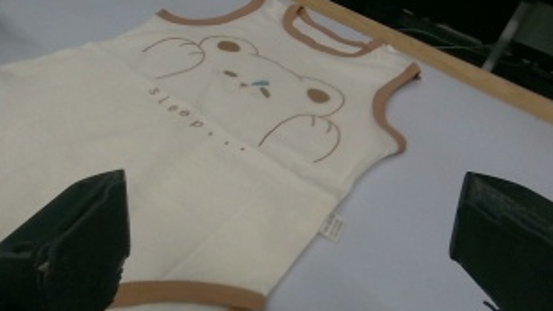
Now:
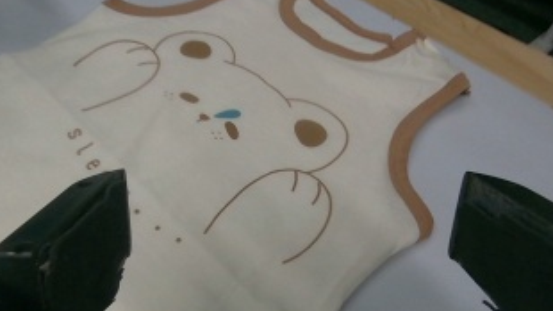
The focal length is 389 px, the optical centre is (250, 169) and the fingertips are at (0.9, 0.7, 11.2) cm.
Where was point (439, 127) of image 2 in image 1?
[403, 95]
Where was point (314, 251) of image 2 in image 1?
[333, 156]
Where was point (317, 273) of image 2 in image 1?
[336, 167]
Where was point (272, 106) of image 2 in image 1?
[289, 80]
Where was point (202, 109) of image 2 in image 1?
[241, 80]
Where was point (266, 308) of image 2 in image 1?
[308, 182]
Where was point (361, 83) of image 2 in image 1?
[348, 69]
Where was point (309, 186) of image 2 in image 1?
[323, 123]
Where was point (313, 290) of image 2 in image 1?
[335, 174]
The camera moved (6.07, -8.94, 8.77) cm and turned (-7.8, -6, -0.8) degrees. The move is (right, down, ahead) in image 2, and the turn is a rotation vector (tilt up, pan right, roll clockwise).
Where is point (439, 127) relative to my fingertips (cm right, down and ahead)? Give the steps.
Match in image 1: (403, 95)
Lens distortion: small
With the camera's turn undone = (403, 95) rotated by (7.8, 6, 0.8) degrees = (461, 36)
Shift in y = 36 - 127 = -91 px
Pixels from centre = 36 - 169 = -133 px
Depth = (focal length * move down - pixels from centre * move ahead) / shift = (389 * (-8.94) - (-133) * 8.77) / (-91) = (-3477.66 - (-1166.41)) / (-91) = -2311.25 / (-91) = 25.4 cm
Right of the camera = (x - centre x) * depth / focal length = (439 - 250) * 25.4 / 389 = 12.3 cm
Down from the camera = (y - centre y) * depth / focal length = (127 - 169) * 25.4 / 389 = -2.7 cm
From the fingertips = (right, down, depth) - fingertips = (12.3, -2.7, 25.4) - (0.9, 0.7, 11.2) = (11.4, -3.4, 14.2) cm
If I closed now, would that point be between the fingertips? no
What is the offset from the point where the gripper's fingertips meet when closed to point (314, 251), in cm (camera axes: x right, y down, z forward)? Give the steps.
Match in image 1: (333, 156)
Lens distortion: small
With the camera's turn undone = (333, 156) rotated by (7.8, 6, 0.8) degrees = (379, 103)
Shift in y = 103 - 251 = -148 px
Pixels from centre = 103 - 169 = -66 px
Depth = (focal length * move down - pixels from centre * move ahead) / shift = (389 * (-8.94) - (-66) * 8.77) / (-148) = (-3477.66 - (-578.82)) / (-148) = -2898.84 / (-148) = 19.6 cm
Right of the camera = (x - centre x) * depth / focal length = (314 - 250) * 19.6 / 389 = 3.2 cm
Down from the camera = (y - centre y) * depth / focal length = (251 - 169) * 19.6 / 389 = 4.1 cm
From the fingertips = (right, down, depth) - fingertips = (3.2, 4.1, 19.6) - (0.9, 0.7, 11.2) = (2.3, 3.4, 8.4) cm
If I closed now, would that point be between the fingertips? no
